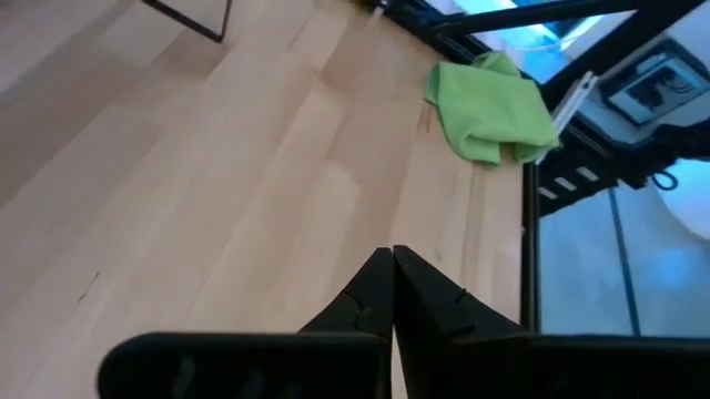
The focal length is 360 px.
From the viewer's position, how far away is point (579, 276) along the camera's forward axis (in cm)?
210.0

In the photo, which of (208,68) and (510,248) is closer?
(208,68)

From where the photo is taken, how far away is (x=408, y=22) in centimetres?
59.0

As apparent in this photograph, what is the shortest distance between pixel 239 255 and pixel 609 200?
121.94 inches

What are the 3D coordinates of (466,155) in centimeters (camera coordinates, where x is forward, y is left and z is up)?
(51.7, -15.6, 6.9)

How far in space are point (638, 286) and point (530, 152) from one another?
7.948 feet

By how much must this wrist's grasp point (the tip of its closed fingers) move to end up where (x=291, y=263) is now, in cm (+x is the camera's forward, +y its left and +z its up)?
(22.5, 7.3, -3.7)

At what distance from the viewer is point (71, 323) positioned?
245mm

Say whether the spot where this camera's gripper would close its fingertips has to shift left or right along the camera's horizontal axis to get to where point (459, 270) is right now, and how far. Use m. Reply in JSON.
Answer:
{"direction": "right", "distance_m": 0.110}

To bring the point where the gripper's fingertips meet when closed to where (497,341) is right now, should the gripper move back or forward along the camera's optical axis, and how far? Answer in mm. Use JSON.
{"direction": "back", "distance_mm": 65}

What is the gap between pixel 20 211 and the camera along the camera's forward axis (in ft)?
0.849

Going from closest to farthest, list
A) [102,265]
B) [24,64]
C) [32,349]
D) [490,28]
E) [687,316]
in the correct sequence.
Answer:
[32,349] → [102,265] → [24,64] → [490,28] → [687,316]

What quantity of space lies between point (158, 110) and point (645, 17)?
2.084 feet

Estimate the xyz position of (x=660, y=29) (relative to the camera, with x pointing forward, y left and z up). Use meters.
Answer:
(0.497, -0.423, 0.244)

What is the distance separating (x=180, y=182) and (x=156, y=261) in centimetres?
7.4

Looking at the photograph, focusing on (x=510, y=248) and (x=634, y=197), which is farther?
(x=634, y=197)

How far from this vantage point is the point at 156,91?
0.348 metres

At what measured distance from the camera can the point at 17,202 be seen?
0.260 m

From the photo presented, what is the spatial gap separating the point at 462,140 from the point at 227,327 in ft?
1.280

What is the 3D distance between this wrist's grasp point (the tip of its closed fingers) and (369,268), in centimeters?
2.3

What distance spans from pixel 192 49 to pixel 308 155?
6.72 inches

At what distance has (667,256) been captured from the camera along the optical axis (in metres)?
2.682

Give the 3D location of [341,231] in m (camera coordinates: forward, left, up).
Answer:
(0.374, 0.018, -0.029)

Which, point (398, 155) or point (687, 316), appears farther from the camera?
point (687, 316)

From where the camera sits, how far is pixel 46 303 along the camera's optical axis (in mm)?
243

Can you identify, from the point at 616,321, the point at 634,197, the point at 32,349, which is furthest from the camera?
the point at 634,197

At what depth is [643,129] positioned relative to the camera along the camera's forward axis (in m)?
3.556
